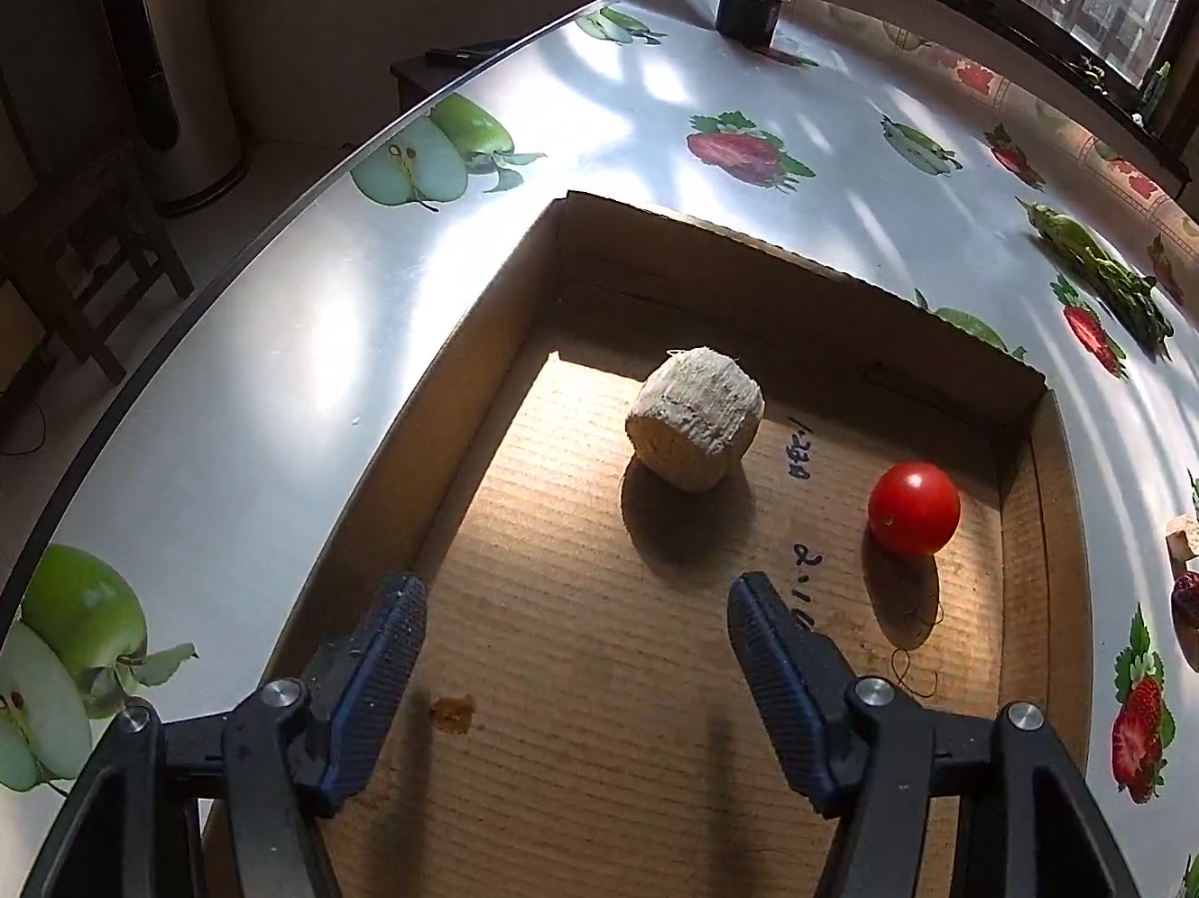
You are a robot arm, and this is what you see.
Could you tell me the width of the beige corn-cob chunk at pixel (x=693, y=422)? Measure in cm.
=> 3.3 cm
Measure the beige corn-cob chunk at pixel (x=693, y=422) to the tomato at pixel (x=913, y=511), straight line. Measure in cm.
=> 7.3 cm
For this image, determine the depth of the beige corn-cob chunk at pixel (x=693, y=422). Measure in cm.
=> 13.9 cm
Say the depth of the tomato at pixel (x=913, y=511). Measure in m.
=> 0.139 m
